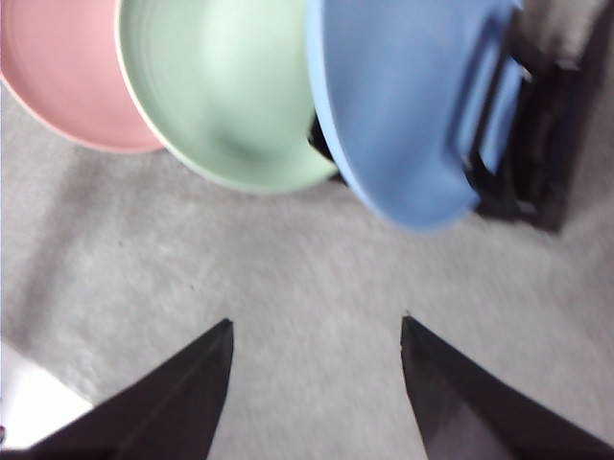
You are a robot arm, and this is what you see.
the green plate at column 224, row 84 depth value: 32.8 cm
